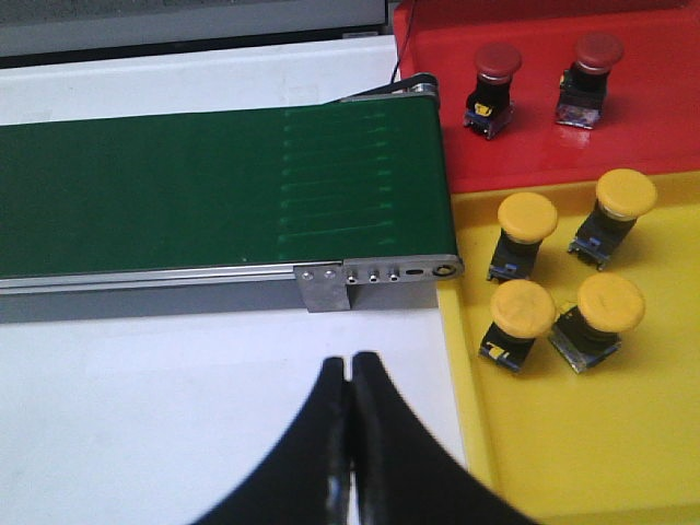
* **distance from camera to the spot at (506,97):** 18.1 inches
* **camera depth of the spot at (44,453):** 15.0 inches
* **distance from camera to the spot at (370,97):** 17.2 inches
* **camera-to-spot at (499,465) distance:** 13.7 inches
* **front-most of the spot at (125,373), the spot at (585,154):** The spot at (125,373)
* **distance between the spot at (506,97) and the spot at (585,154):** 3.4 inches
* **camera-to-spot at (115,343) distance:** 16.6 inches
